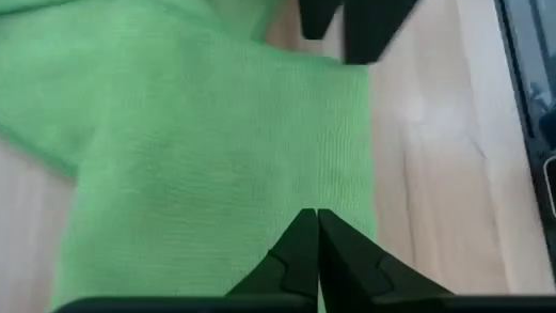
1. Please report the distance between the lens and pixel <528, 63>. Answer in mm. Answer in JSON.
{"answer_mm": 265}
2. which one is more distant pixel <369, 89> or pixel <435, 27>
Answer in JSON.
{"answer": "pixel <435, 27>"}
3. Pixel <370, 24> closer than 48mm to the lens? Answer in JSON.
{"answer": false}
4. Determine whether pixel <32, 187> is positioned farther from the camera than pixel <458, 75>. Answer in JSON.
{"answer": false}
